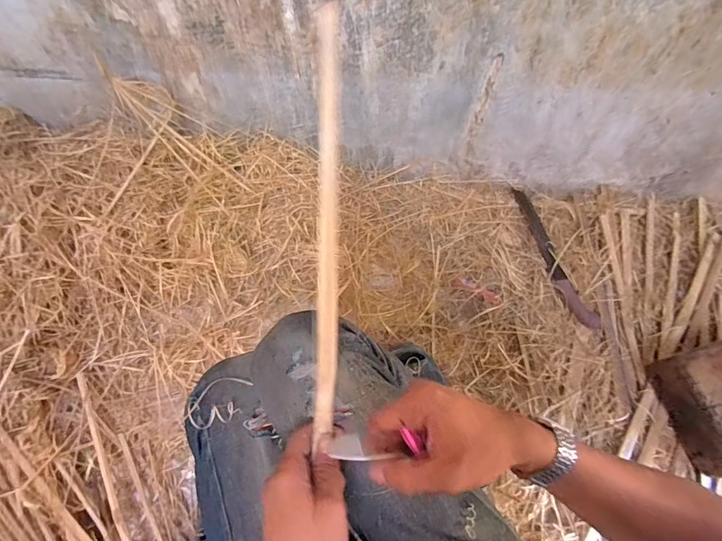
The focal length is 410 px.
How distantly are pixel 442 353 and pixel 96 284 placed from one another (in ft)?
2.527

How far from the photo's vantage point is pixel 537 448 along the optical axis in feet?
1.067

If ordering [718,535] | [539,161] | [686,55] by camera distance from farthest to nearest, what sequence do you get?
1. [539,161]
2. [686,55]
3. [718,535]

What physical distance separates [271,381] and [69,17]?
2.954ft

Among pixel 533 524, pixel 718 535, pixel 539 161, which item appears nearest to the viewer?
pixel 718 535

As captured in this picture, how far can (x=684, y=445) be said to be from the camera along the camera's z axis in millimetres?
767

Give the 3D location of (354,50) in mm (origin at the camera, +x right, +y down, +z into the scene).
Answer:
(-14, -456, 843)

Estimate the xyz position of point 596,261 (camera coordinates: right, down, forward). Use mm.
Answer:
(555, -20, 960)

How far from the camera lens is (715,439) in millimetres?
714

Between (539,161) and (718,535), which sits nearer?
(718,535)

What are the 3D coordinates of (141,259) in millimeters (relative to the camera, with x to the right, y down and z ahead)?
(-485, -23, 902)

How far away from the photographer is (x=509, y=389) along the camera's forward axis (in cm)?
84.0

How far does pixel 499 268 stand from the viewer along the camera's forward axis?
96.5cm

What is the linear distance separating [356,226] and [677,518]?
0.824 metres

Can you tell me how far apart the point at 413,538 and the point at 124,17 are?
3.354 ft

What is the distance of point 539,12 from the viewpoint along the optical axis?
0.752 m

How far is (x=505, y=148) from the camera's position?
102.8 centimetres

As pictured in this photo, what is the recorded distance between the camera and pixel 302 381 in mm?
409

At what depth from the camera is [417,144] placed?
3.358 ft

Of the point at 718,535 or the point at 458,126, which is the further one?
the point at 458,126

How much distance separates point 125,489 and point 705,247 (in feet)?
4.570

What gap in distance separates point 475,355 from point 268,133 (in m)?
0.729
